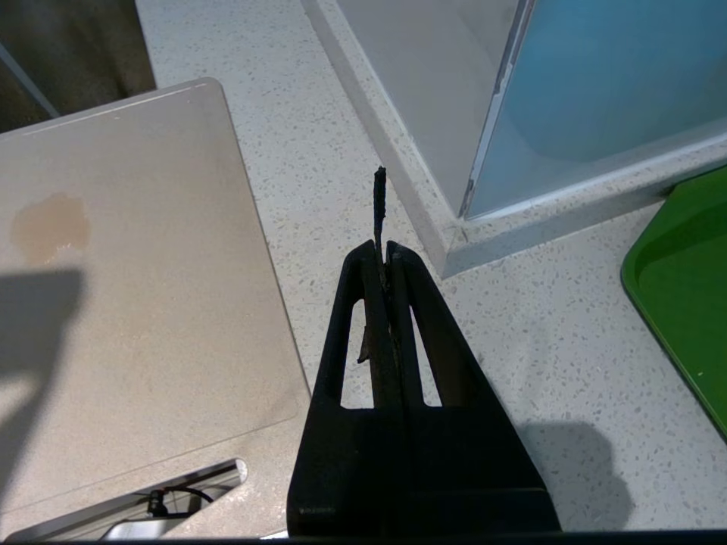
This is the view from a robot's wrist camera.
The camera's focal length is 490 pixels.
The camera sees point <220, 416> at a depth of 31 cm.
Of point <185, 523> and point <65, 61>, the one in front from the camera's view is point <185, 523>.
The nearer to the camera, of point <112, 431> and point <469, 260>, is point <112, 431>.
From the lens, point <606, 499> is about 29 cm away.
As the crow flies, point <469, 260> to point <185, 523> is 25 cm.
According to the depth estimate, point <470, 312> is 35 cm from the camera.
